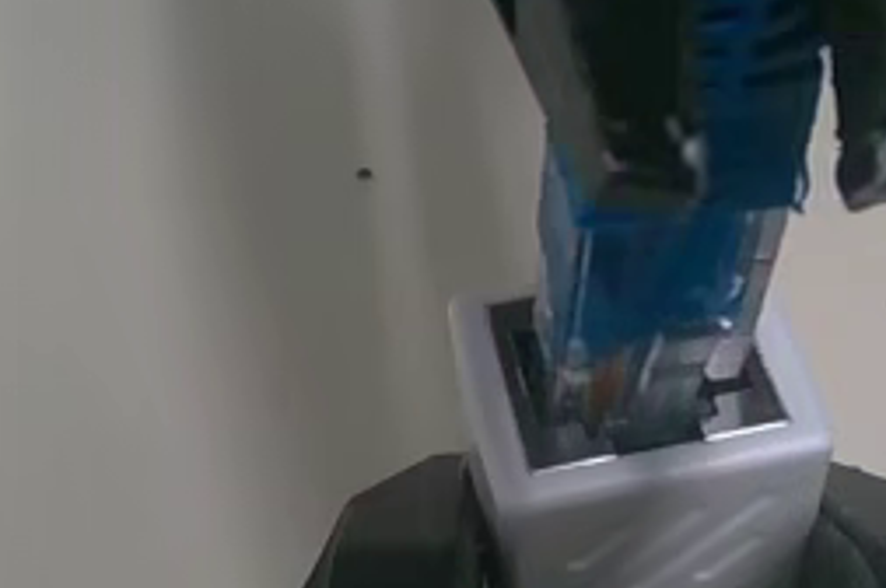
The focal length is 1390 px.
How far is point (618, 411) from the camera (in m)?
0.079
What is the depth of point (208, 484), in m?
0.114
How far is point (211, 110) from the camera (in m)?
0.135
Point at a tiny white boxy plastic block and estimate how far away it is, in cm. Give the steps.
Pixel: (646, 561)
Endpoints: (494, 534), (821, 494)
Apparent size = √((821 − 494)² + (534 − 494)²) = 329 px
Actual size ≈ 2.0 cm
Depth = focal length × actual size ÷ apparent size = 1390 × 2.0 ÷ 329 = 8.4 cm
